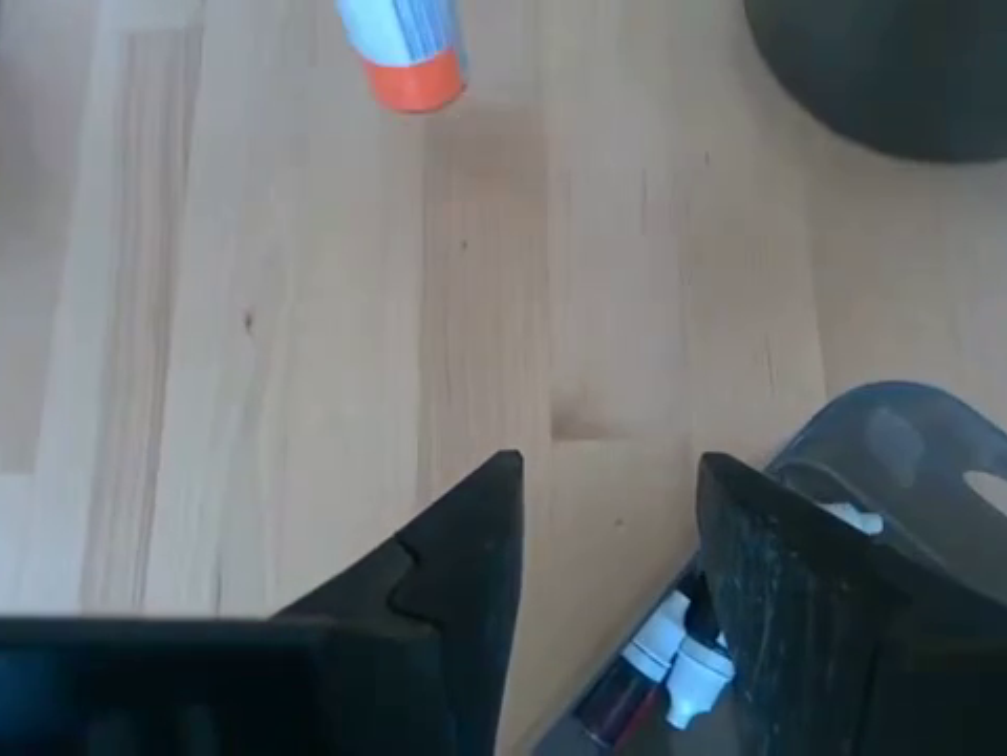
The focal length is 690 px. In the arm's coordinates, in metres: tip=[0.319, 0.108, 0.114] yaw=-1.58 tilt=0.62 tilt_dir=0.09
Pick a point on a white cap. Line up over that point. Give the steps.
White cap: pixel (703, 668)
Going straight down, the gripper lands at: (600, 524)
Error right in the image ≈ 0.028 m
Error up in the image ≈ -0.043 m
Image right, in the arm's axes = (cos(yaw), sin(yaw)) = (cos(-1.58), sin(-1.58)) = (-0.009, -1.000)
Image up, in the arm's axes = (-sin(yaw), cos(yaw)) = (1.000, -0.009)
Move = error right × image right + error up × image up = 0.028 × (-0.009, -1.000) + (-0.043) × (1.000, -0.009) = (-0.043, -0.028) m
Goal = tip + move = (0.319, 0.108) + (-0.043, -0.028) = (0.276, 0.080) m
Distance to move = √((-0.043)² + (-0.028)²) = 0.051 m
Lined up before moving (within 0.02 m)? 0.051 ≥ 0.02, so no
